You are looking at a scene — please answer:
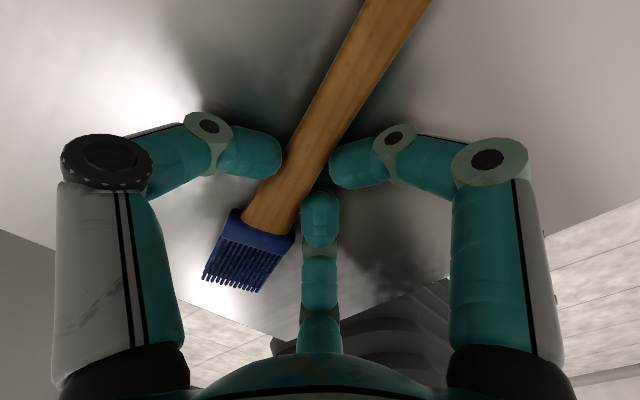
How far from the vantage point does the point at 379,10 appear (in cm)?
8.1

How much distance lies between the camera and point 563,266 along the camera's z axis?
1.718m

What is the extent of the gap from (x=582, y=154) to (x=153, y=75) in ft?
0.581

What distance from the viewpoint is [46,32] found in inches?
3.61

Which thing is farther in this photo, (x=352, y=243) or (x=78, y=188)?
(x=352, y=243)

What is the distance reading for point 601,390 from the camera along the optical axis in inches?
117.37

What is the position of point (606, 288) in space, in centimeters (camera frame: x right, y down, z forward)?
(189.3, 58.5, 189.9)

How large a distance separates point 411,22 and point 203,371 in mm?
3536

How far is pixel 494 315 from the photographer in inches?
1.99

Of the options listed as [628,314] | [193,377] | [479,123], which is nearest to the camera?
[479,123]

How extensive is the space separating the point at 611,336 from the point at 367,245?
3522mm

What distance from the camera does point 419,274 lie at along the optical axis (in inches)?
7.43

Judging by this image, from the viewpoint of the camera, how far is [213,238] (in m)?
0.161

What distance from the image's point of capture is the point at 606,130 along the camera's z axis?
0.118m

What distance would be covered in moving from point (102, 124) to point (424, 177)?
12.3cm

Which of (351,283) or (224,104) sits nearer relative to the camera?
(224,104)

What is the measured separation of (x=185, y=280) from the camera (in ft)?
0.622

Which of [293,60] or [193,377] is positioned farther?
[193,377]

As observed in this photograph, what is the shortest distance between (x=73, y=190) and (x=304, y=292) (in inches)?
3.77

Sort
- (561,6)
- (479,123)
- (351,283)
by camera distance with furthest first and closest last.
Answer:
(351,283) > (479,123) > (561,6)

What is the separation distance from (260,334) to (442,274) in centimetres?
242.8

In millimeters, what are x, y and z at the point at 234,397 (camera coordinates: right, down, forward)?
(-8, 19, 28)

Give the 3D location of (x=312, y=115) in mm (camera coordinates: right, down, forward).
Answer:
(-3, -30, 103)
